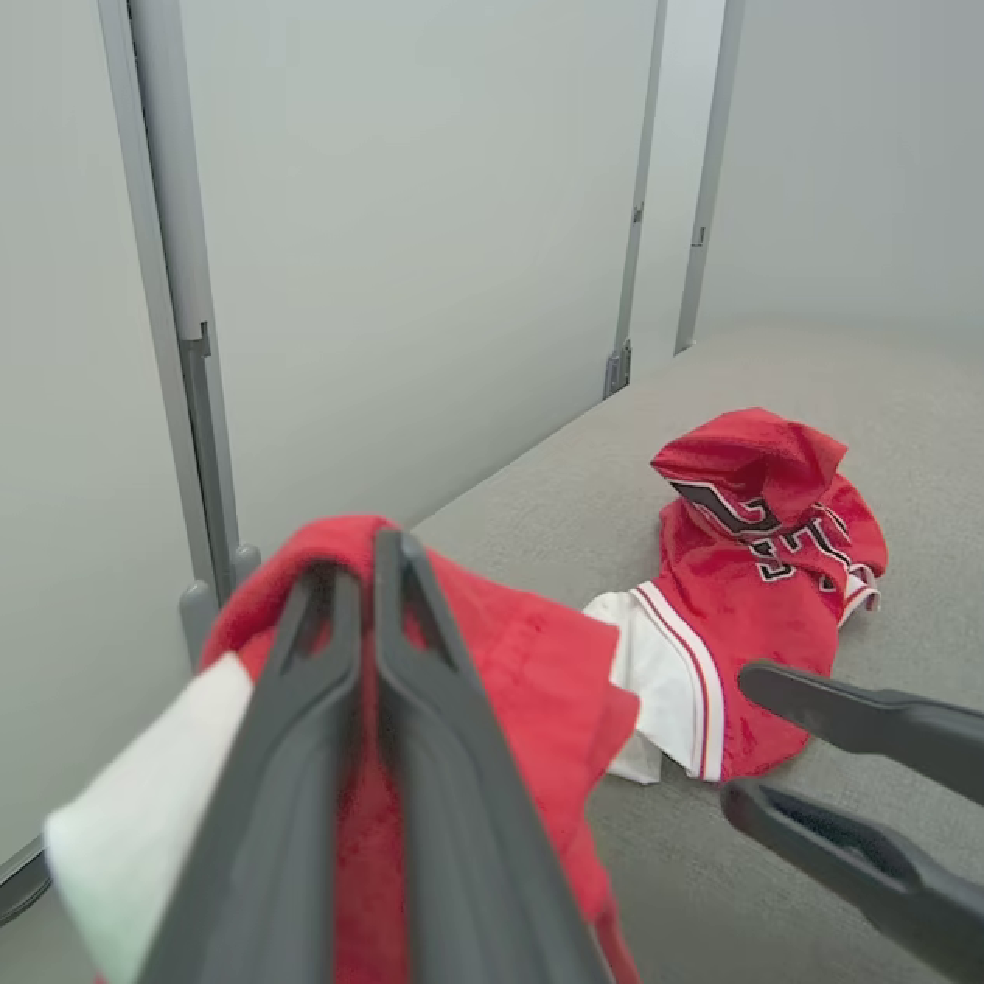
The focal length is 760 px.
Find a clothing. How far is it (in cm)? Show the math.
Location: (776, 555)
Endpoints: (652, 781), (810, 427)
Apparent size = sqrt((810 - 652)^2 + (781 - 427)^2) = 388 px
Physical size: about 23.7 cm
Distance = focal length * physical size / apparent size = 760 * 23.7 / 388 = 46.4 cm
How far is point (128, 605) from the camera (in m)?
0.741
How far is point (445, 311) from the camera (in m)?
1.058
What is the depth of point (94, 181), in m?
0.599
